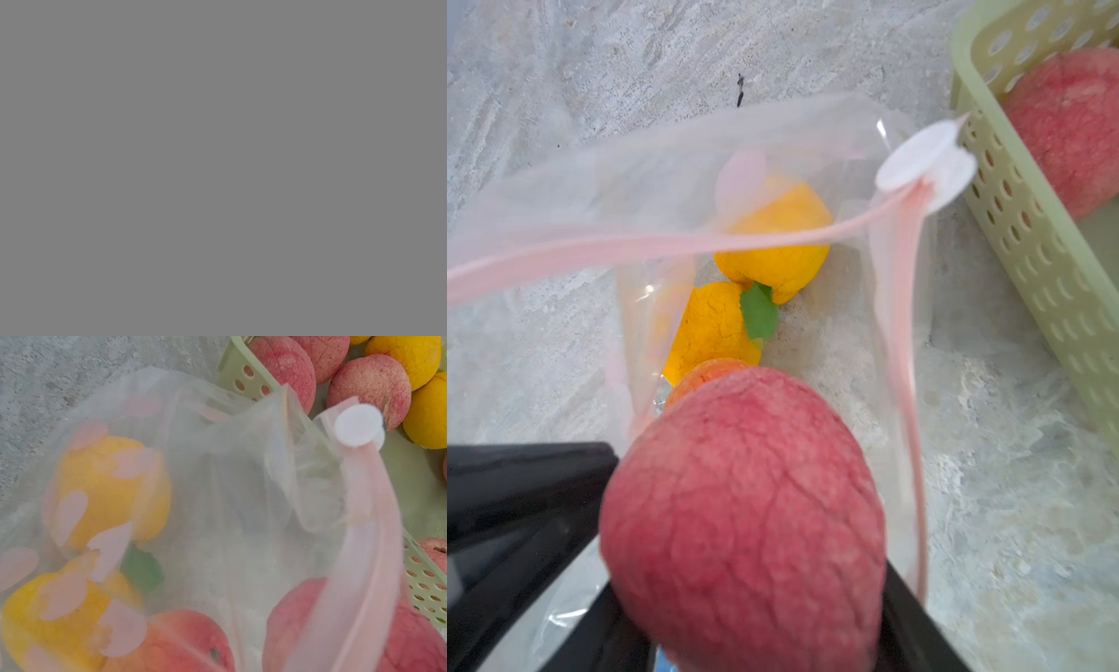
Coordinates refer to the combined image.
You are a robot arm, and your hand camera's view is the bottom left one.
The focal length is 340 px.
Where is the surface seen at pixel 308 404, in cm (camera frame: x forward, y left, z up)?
(24.3, -6.1, 6.5)

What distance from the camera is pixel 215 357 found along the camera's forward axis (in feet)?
0.939

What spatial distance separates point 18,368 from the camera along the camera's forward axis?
0.768ft

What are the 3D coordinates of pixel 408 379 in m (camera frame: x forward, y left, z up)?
(0.270, -0.149, 0.092)

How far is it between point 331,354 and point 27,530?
0.239m

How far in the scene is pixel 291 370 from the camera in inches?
9.18

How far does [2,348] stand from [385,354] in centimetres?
28.6

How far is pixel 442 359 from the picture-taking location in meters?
0.322

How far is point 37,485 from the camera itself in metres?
0.223

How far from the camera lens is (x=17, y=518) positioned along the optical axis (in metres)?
0.215

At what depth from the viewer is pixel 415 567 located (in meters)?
0.230

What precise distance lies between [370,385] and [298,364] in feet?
0.219

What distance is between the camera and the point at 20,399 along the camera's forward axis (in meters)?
0.230

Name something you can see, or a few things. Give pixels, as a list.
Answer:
- clear zip-top bag (198, 463)

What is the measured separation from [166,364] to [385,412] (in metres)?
0.173
